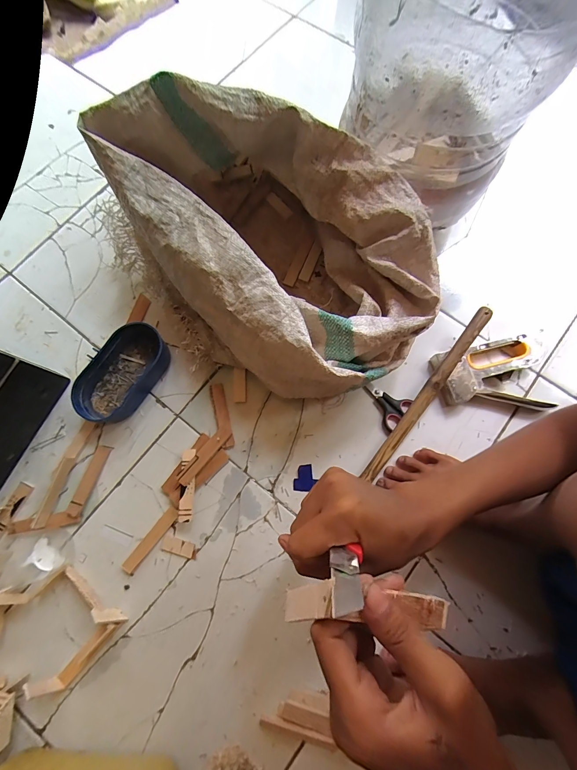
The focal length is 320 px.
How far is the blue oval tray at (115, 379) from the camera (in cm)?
48.4
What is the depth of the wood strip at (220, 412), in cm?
48.4
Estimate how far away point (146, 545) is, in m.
0.443
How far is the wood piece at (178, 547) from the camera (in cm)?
44.5
